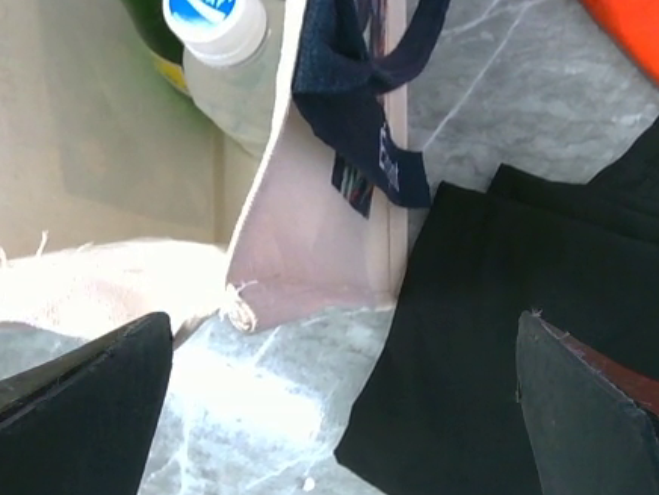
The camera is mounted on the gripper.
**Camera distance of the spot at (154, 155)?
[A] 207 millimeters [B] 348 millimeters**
B

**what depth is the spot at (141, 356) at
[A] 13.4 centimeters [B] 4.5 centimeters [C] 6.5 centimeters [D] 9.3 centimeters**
A

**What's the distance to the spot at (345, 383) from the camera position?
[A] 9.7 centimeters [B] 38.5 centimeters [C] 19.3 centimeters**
B

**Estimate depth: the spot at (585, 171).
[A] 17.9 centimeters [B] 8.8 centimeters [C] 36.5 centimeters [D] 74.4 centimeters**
C

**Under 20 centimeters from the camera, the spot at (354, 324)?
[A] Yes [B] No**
B

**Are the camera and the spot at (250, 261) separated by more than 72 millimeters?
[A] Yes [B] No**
A

